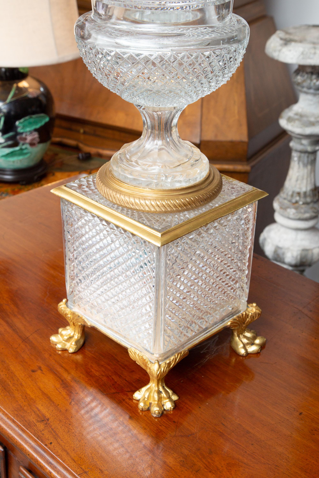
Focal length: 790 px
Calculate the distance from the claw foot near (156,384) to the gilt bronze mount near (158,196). 7.5 inches
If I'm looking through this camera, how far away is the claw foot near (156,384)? 31.6 inches
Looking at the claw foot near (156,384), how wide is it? 2.2 inches
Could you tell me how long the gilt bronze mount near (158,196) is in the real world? 4.6 inches
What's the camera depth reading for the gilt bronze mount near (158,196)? 30.4 inches
